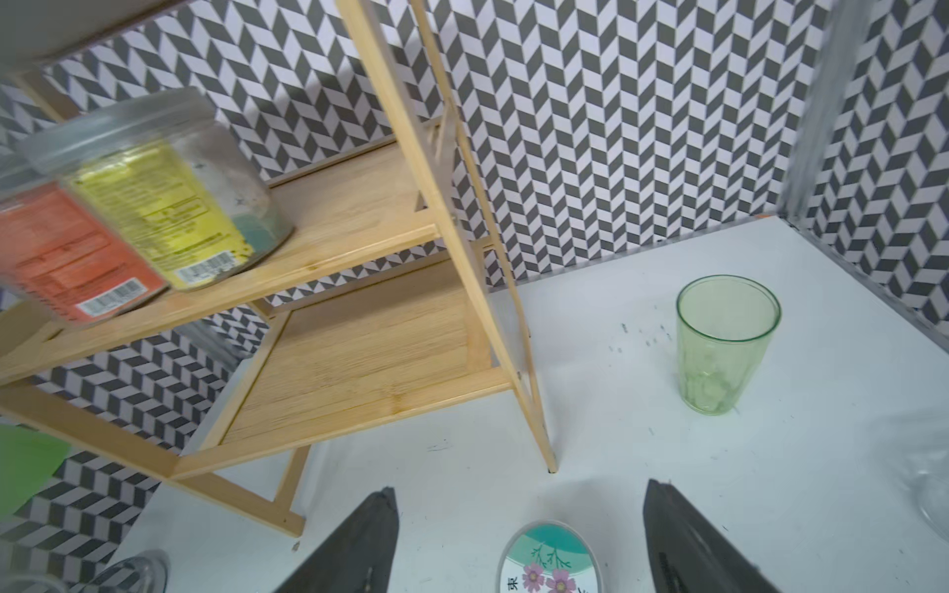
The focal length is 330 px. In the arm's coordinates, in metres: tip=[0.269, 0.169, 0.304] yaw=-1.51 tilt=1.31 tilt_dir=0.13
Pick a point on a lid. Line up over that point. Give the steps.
Lid: at (549, 562)
Spot straight below the gripper: below the image
Offset right in the image ≈ -0.022 m
Offset up in the image ≈ 0.033 m
Image right, in the arm's axes = (cos(yaw), sin(yaw)) = (cos(-1.51), sin(-1.51)) = (0.061, -0.998)
Image up, in the arm's axes = (-sin(yaw), cos(yaw)) = (0.998, 0.061)
Move = offset right × image right + offset up × image up = -0.022 × (0.061, -0.998) + 0.033 × (0.998, 0.061) = (0.032, 0.024) m
New position = tip + move = (0.269, 0.169) + (0.032, 0.024) = (0.301, 0.193) m
Length of the move = √(0.032² + 0.024²) = 0.040 m
Lined up before the move (within 0.02 m)? 0.040 ≥ 0.02, so no
